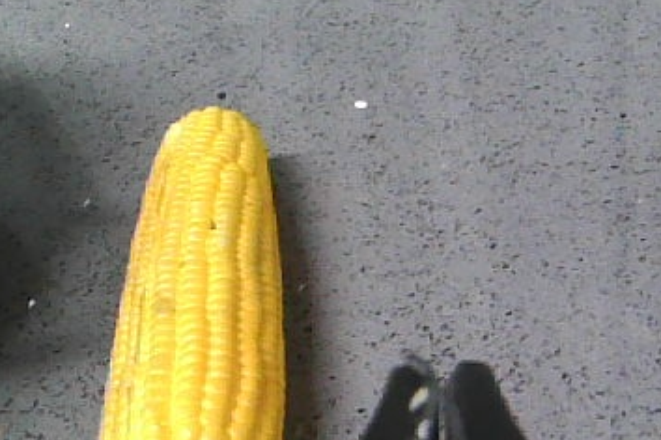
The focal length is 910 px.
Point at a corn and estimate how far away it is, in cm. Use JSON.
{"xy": [195, 388], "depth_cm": 24.8}
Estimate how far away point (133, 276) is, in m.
0.287
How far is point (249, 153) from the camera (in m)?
0.331
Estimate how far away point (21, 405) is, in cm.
30.8
